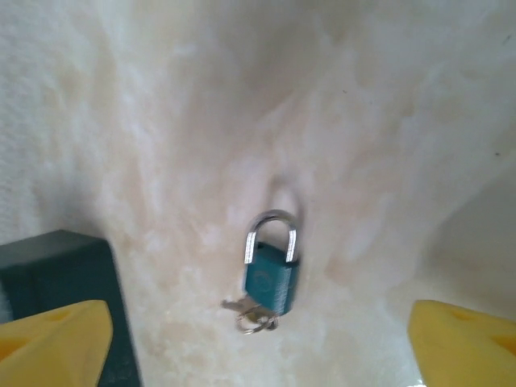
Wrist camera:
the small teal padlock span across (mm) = 25
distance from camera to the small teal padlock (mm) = 135
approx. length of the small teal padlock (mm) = 44
